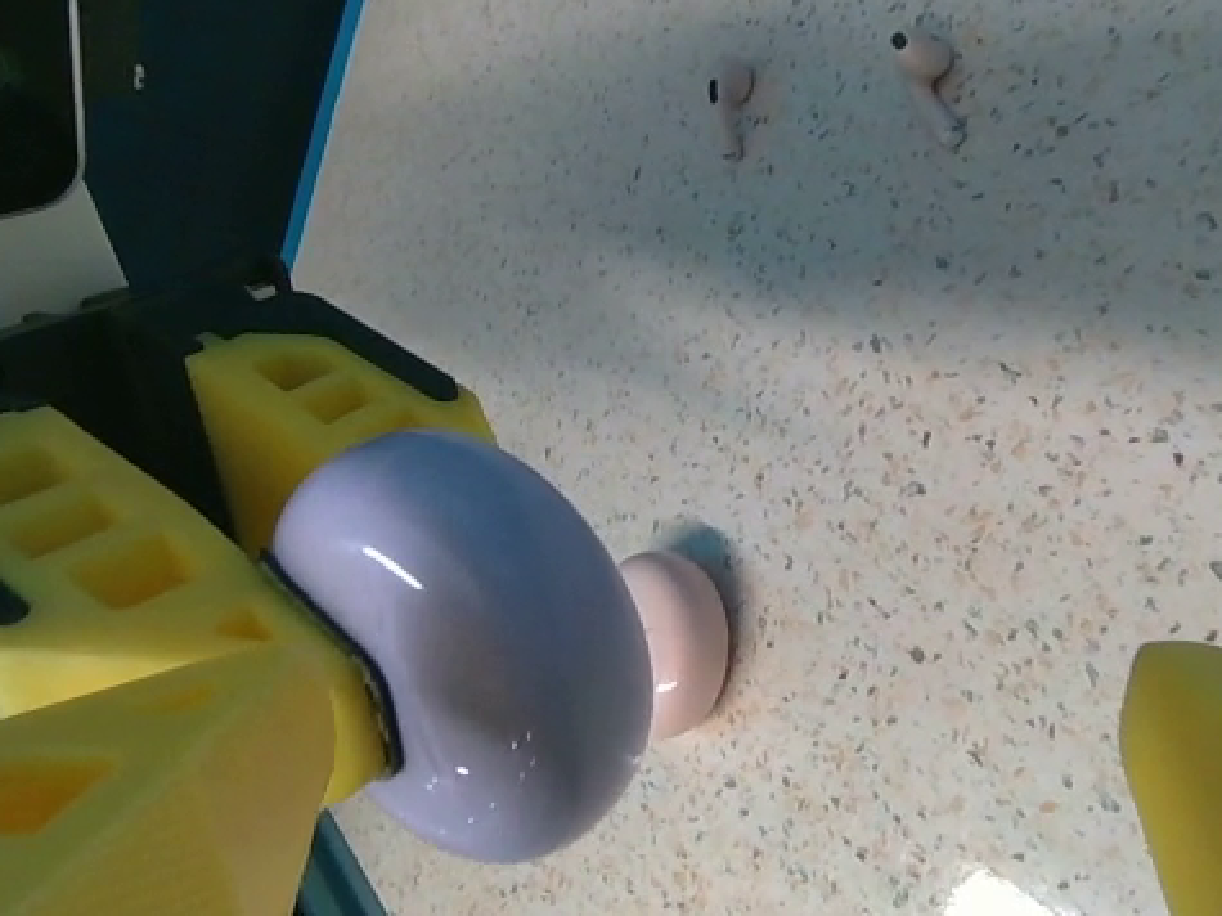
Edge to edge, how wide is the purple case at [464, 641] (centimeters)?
2.7 centimetres

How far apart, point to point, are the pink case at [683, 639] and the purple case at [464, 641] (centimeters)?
17.0 centimetres

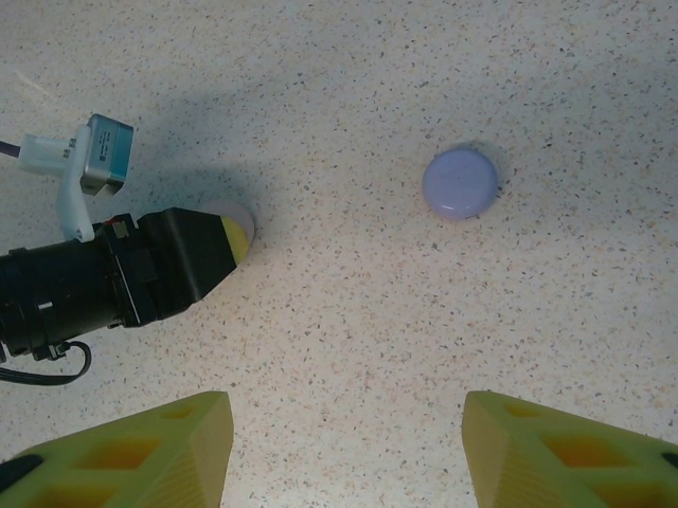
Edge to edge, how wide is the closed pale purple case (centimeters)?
4.9 centimetres

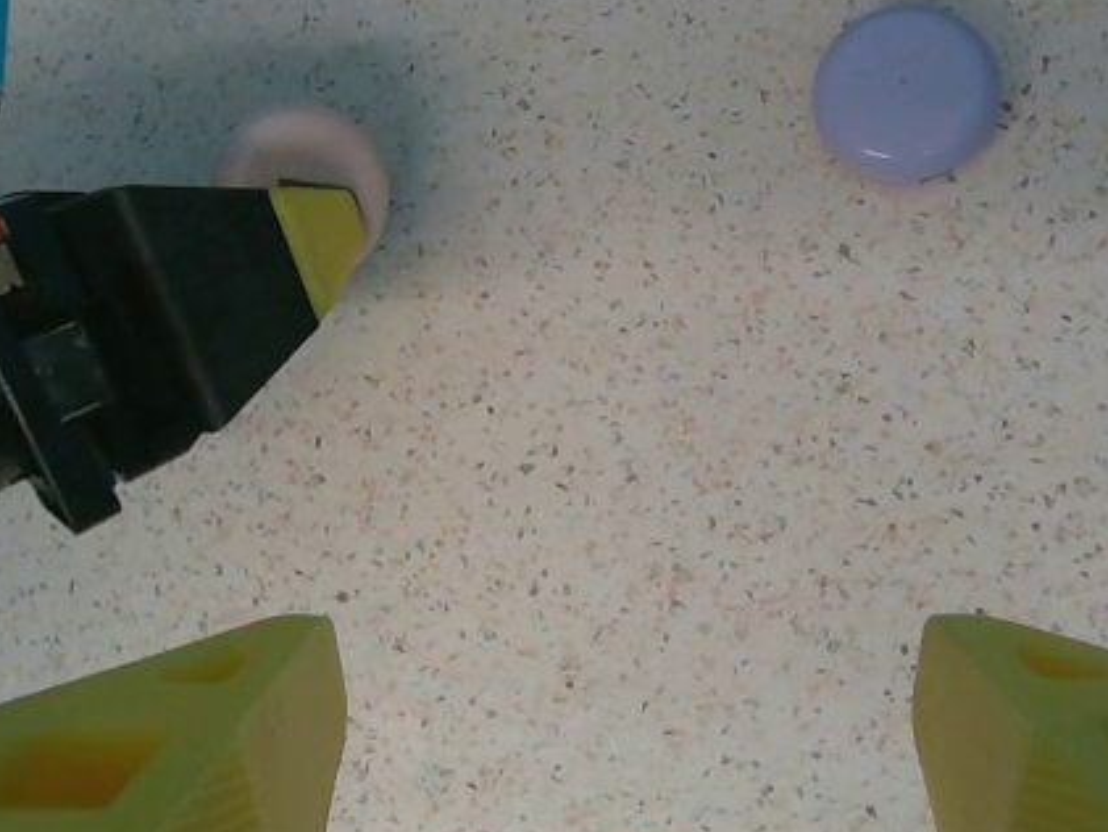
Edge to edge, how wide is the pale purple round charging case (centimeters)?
4.9 centimetres

